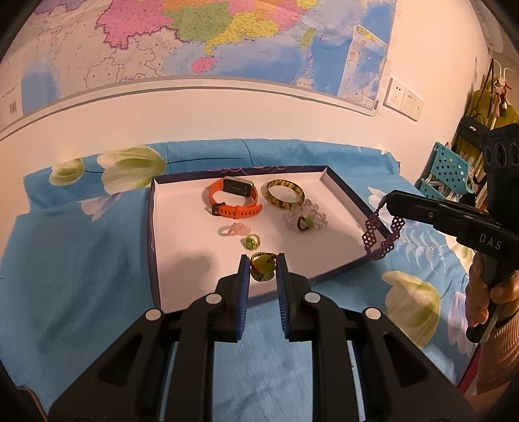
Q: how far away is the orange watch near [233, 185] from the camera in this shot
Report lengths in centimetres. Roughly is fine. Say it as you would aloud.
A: twenty-eight centimetres
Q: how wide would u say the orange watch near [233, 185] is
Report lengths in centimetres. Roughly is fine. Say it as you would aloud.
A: six centimetres
